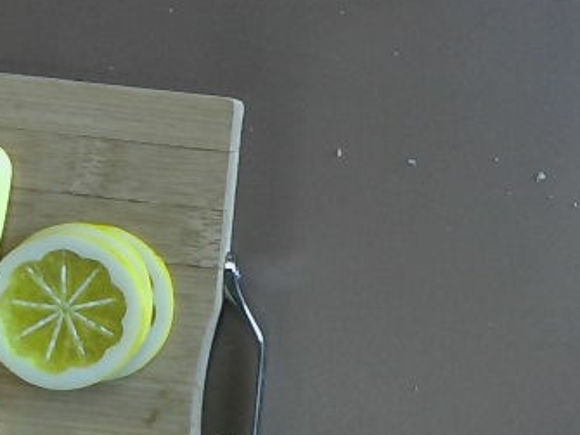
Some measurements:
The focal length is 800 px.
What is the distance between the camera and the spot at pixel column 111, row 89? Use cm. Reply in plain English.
It's 30.7 cm away.

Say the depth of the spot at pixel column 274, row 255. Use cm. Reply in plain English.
The spot at pixel column 274, row 255 sits about 32.4 cm away.

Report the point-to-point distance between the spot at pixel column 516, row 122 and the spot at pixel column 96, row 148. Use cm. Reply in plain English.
Roughly 16.3 cm.

